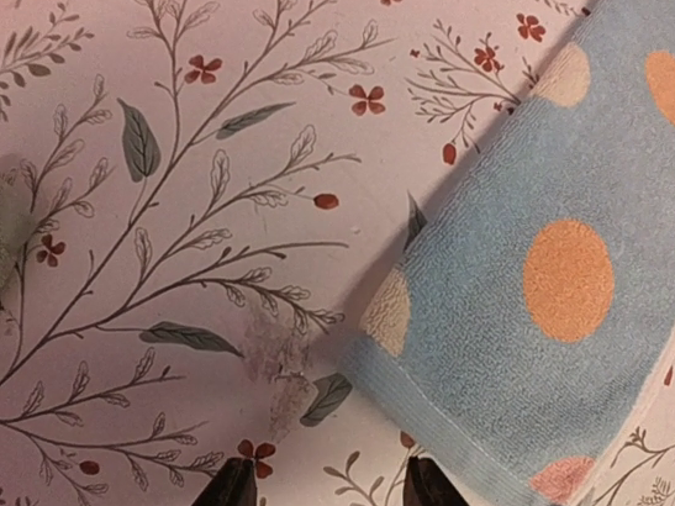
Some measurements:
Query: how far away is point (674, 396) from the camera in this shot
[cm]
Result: It's about 15.1 centimeters away.
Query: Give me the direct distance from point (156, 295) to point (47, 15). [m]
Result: About 0.140 meters.
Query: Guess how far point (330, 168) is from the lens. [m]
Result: 0.142 meters or so.
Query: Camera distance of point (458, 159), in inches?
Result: Somewhere near 5.9 inches.
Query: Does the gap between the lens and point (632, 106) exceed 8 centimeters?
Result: yes
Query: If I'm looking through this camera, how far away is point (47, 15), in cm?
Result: 13.7 centimeters.
